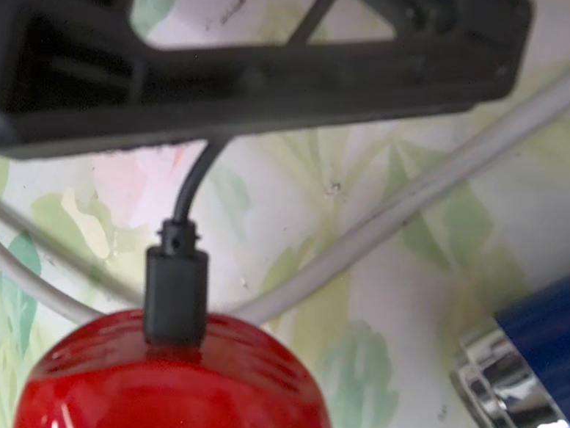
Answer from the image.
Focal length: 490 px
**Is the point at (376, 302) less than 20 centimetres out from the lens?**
yep

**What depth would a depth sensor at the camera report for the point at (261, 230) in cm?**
16.3

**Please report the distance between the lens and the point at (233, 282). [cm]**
16.6

